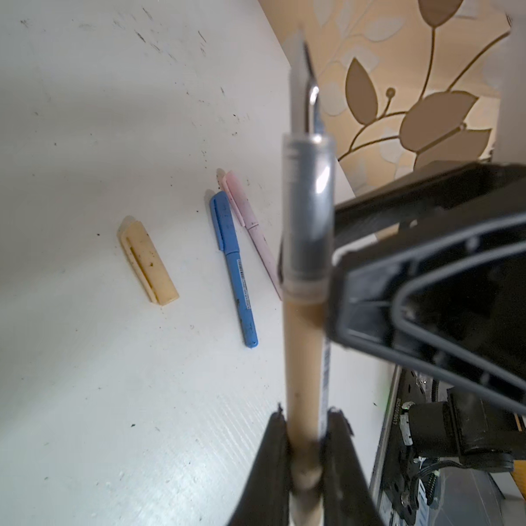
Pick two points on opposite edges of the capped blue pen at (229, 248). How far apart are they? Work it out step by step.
Physical size ≈ 13.6 cm
Edges: (216, 193), (253, 347)
Apparent size = √((253 - 216)² + (347 - 193)²) = 158 px
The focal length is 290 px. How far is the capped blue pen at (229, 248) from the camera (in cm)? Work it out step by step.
Depth = focal length × physical size / apparent size = 290 × 13.6 / 158 = 25.0 cm
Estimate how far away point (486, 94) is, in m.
0.497
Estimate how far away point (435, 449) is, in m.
0.371
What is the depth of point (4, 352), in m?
0.141
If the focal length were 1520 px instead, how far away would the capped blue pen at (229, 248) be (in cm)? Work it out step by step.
Depth = focal length × physical size / apparent size = 1520 × 13.6 / 158 = 130.8 cm
